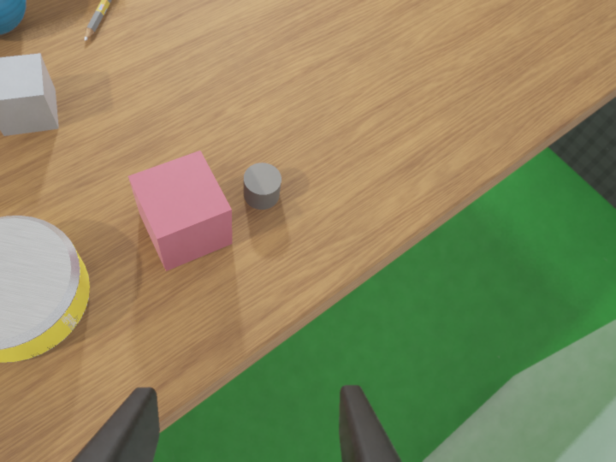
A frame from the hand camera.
Q: As the gripper's camera sees it, which way, up or down, to aim at the cube at (26, 96)?
A: up
Q: As the gripper's camera sees it, which way, up or down, to aim at the point at (165, 70)?
A: up
Q: what's the side-to-side gap from the fingers to the block at (182, 209)
Round it.
A: left: 5 cm
Q: How far left/right must the TCP travel to sit in line with the can at (38, 287)? Round it.
A: left: 14 cm
Q: Teleop check — nudging the hand 10 cm forward, would it still be short of the can at (38, 287)?
A: yes
Q: What forward distance along the gripper's axis separates the fingertips from the cylinder at (262, 186)? Round it.
A: 26 cm
Q: Along the gripper's forward direction, how far do the fingertips have left to the point at (41, 210)? Round it.
A: 26 cm
Q: Figure out the distance from the fingertips to the point at (260, 182). Round it.
A: 27 cm
